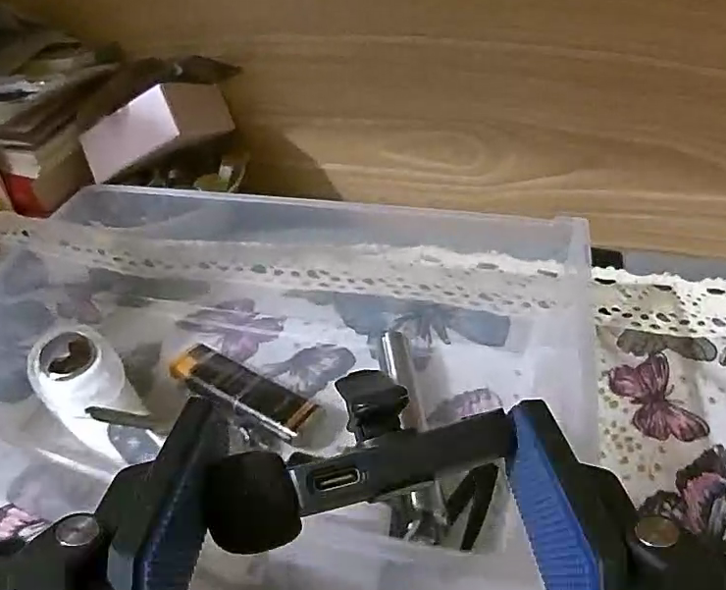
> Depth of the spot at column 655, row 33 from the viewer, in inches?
11.0 inches
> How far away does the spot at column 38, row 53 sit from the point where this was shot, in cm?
34.3 centimetres
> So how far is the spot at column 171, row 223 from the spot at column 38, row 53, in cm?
17.3 centimetres
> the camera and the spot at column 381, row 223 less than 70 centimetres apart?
yes
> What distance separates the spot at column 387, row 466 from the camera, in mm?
107 millimetres
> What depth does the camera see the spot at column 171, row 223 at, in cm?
31.1 centimetres
